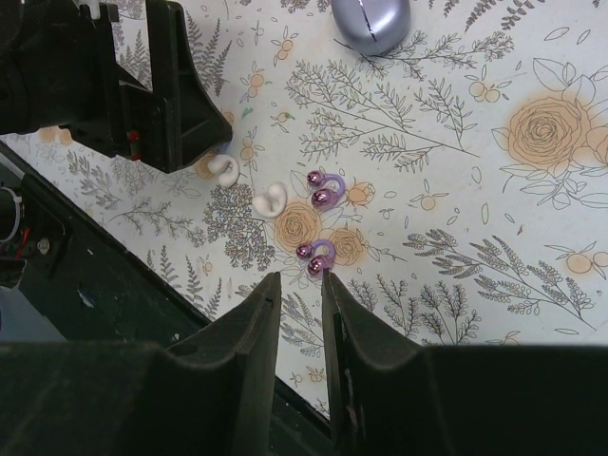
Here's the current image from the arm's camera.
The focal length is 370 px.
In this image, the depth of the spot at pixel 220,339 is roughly 81 millimetres.
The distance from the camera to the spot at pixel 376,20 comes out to 237 millimetres.
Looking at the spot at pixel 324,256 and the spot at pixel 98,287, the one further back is the spot at pixel 98,287.
